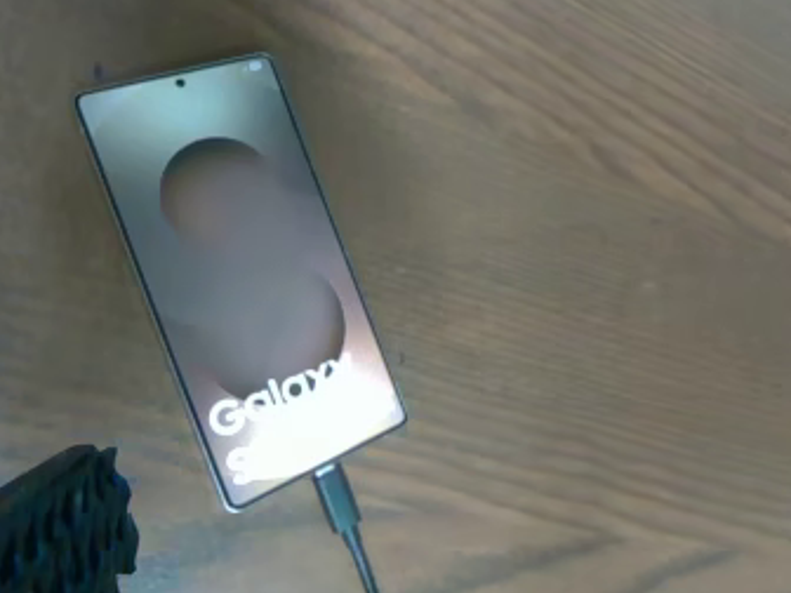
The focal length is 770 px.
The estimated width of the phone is 2.9 inches.
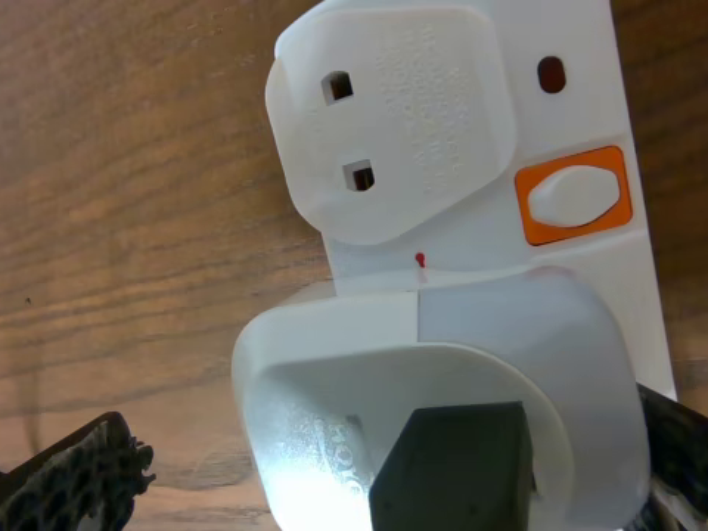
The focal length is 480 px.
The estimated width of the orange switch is 0.8 inches.
